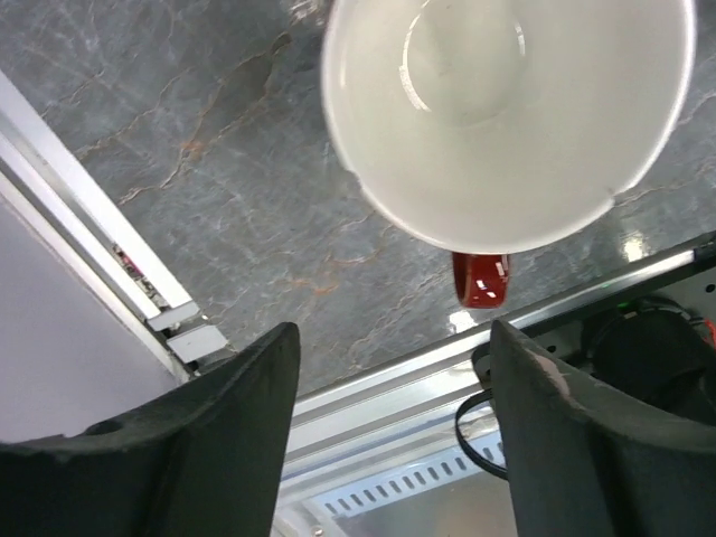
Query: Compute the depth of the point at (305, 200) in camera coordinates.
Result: approximately 25.4 centimetres
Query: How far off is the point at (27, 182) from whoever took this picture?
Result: approximately 26.2 centimetres
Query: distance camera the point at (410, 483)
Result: approximately 36.9 centimetres
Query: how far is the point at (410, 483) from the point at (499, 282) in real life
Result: approximately 24.6 centimetres
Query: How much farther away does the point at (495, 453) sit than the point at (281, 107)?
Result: approximately 12.3 centimetres
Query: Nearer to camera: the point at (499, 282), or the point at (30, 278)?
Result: the point at (499, 282)
